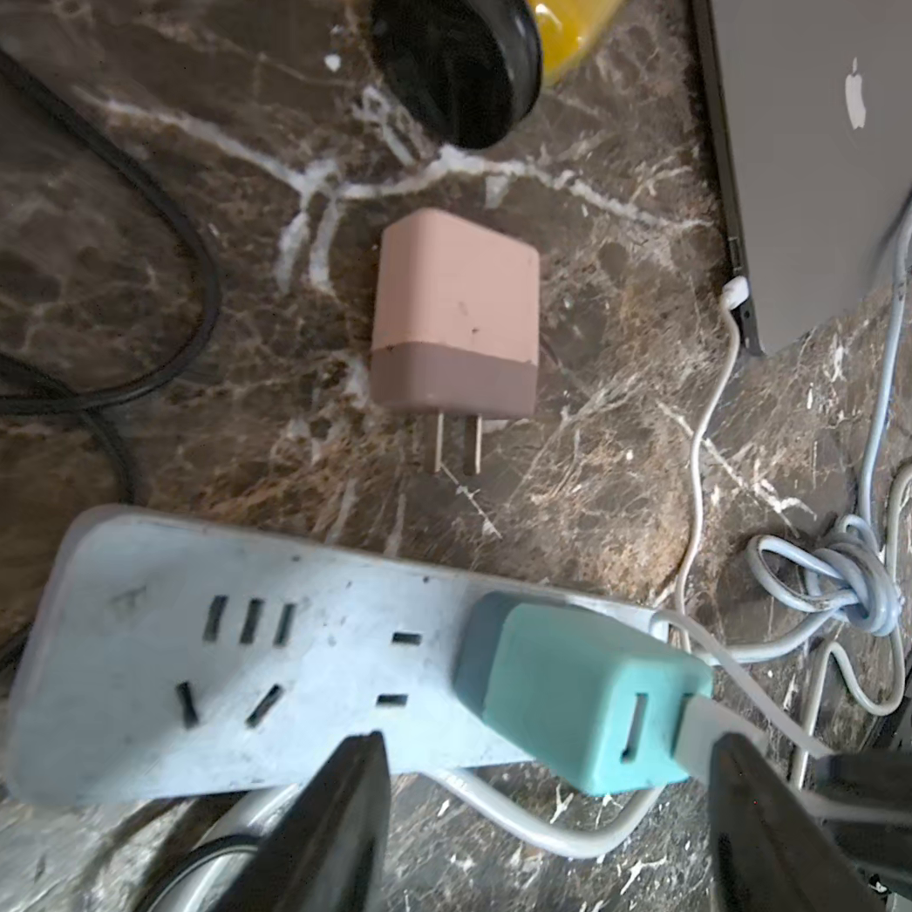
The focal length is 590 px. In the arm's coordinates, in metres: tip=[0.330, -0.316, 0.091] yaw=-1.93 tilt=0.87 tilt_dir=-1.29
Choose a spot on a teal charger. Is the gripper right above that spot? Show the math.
Teal charger: at (576, 686)
Where the gripper would land: (392, 676)
Offset right in the image ≈ 0.019 m
Offset up in the image ≈ 0.003 m
Image right, in the arm's axes = (cos(yaw), sin(yaw)) = (cos(-1.93), sin(-1.93)) = (-0.352, -0.936)
Image up, in the arm's axes = (-sin(yaw), cos(yaw)) = (0.936, -0.352)
Move = offset right × image right + offset up × image up = 0.019 × (-0.352, -0.936) + 0.003 × (0.936, -0.352) = (-0.004, -0.019) m
Target = tip + move = (0.330, -0.316) + (-0.004, -0.019) = (0.326, -0.335) m
Distance to move = √((-0.004)² + (-0.019)²) = 0.019 m
Lined up (within 0.02 m)? 0.019 < 0.02, so yes
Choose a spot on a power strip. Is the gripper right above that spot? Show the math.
Power strip: at (221, 646)
Where the gripper would land: (392, 676)
Offset right in the image ≈ -0.034 m
Offset up in the image ≈ 0.014 m
Image right, in the arm's axes = (cos(yaw), sin(yaw)) = (cos(-1.93), sin(-1.93)) = (-0.352, -0.936)
Image up, in the arm's axes = (-sin(yaw), cos(yaw)) = (0.936, -0.352)
Move = offset right × image right + offset up × image up = -0.034 × (-0.352, -0.936) + 0.014 × (0.936, -0.352) = (0.025, 0.027) m
Target = tip + move = (0.330, -0.316) + (0.025, 0.027) = (0.355, -0.289) m
Distance to move = √(0.025² + 0.027²) = 0.037 m
Lined up (within 0.02 m)? 0.037 ≥ 0.02, so no
